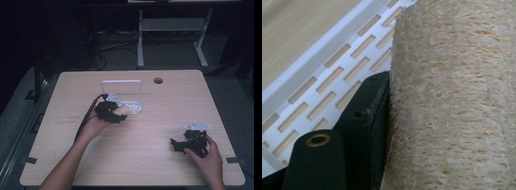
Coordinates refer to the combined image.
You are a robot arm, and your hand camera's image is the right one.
Which sits closer to the camera, point (371, 133) or point (340, 20), in this frame?
Answer: Point (371, 133) is nearer the lens.
What's the distance between the beige loofah sponge at pixel (459, 106) and point (340, 20)? In m, please.
Answer: My estimate is 0.145 m.
Tell me the distance from the viewpoint to the beige loofah sponge at pixel (459, 106). In m, please.
Answer: I'd say 0.060 m.
From the camera's point of view, is point (361, 99) more than 0.1 m away? Return a boolean.
Answer: false
Give me the depth of point (289, 31). In m, please.
Answer: Depth: 0.210 m.
